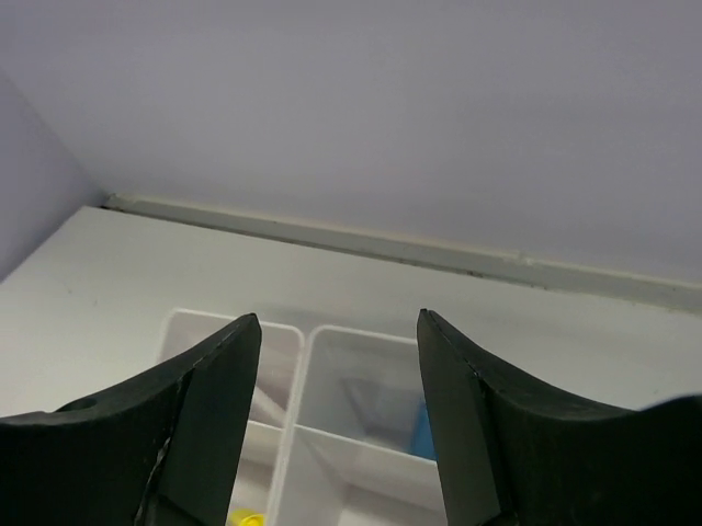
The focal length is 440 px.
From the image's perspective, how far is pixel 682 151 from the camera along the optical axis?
0.888 feet

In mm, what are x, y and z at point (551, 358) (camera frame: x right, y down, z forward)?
(147, 69, 320)

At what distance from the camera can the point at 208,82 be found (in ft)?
1.301

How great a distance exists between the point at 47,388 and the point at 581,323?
19.26 inches

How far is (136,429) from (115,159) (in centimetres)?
61.2

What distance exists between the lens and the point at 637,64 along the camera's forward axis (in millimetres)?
245

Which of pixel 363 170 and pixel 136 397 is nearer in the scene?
pixel 136 397

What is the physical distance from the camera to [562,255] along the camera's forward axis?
14.87 inches

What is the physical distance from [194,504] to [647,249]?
0.366m

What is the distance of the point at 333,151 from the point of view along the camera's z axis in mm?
400

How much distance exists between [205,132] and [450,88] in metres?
0.271

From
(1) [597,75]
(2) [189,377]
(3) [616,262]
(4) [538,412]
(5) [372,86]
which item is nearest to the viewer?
(4) [538,412]

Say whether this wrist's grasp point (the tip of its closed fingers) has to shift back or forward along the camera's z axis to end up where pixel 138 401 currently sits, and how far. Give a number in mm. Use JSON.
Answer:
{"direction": "back", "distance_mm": 74}

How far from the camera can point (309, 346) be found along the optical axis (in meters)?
0.223

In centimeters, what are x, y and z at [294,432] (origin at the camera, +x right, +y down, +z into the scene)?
(-2.9, 8.2, 21.3)

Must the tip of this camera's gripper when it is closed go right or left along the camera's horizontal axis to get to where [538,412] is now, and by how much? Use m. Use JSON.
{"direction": "right", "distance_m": 0.032}

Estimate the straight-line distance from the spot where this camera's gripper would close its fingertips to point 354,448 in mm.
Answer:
84

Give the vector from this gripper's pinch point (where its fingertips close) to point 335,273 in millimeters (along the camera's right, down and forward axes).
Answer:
(-13, -12, 280)

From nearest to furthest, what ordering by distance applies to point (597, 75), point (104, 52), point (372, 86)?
point (597, 75)
point (372, 86)
point (104, 52)

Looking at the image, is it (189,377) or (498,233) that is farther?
(498,233)

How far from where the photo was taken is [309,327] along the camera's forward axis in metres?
0.393

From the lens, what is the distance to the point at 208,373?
3.85 inches

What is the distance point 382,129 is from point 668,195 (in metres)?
0.213

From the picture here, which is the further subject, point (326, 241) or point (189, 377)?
point (326, 241)

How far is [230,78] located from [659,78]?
32.1 centimetres

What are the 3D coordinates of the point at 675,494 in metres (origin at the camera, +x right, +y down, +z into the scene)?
(0.026, 0.019, 0.035)

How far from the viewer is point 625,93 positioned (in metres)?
0.259
